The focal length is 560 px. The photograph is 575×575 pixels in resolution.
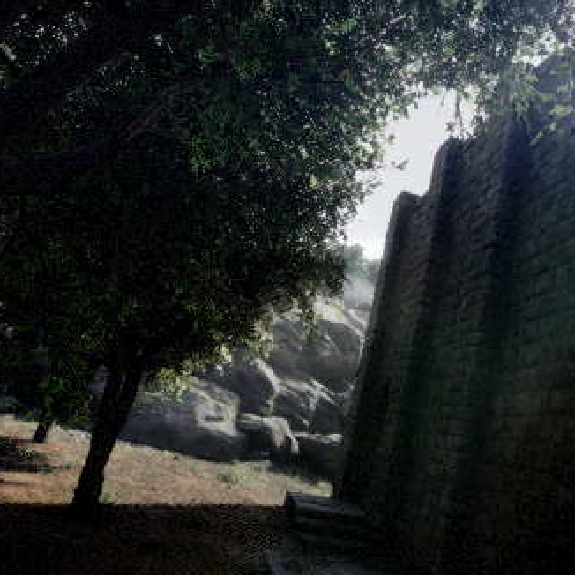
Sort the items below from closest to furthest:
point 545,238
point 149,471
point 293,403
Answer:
point 545,238 → point 149,471 → point 293,403

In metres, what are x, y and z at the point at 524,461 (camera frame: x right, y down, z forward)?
(4.21, 3.10, 9.41)

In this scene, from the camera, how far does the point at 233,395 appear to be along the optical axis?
29.6 m

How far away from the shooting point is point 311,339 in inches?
596

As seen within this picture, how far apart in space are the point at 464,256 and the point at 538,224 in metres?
3.69

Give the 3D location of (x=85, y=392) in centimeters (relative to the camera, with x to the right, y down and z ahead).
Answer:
(-941, 503, 2819)

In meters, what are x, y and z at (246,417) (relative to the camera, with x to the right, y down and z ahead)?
(-2.04, 6.59, 28.89)

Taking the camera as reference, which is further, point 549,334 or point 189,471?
point 189,471

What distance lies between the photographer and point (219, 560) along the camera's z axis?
1207cm

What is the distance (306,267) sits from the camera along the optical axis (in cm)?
1664

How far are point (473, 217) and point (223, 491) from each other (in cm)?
1215

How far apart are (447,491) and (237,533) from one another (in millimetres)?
5946

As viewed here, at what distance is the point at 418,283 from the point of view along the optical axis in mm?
17030

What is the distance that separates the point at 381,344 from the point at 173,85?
1767 centimetres

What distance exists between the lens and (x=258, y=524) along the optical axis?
15.8 metres

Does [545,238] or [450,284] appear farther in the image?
[450,284]

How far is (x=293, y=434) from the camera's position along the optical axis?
101 feet

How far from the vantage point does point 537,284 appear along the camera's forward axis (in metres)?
10.7

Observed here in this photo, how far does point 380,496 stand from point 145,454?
11524 mm

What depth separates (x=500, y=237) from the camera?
12.4m

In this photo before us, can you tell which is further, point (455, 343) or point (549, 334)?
point (455, 343)

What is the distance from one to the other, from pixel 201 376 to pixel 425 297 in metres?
18.2

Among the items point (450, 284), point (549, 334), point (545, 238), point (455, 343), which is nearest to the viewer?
point (549, 334)
